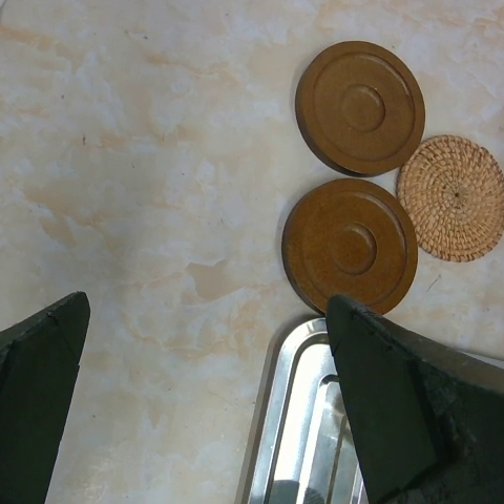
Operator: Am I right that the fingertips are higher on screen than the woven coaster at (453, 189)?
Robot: No.
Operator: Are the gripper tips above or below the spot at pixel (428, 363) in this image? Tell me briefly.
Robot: In the image, the gripper tips are above the spot at pixel (428, 363).
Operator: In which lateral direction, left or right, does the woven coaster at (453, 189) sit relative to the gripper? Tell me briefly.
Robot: Right, I think.
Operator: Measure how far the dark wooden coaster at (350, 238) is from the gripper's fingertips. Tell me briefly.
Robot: Roughly 20.2 centimeters.
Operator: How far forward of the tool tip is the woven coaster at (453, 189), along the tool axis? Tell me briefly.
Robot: Something like 18.0 centimeters.
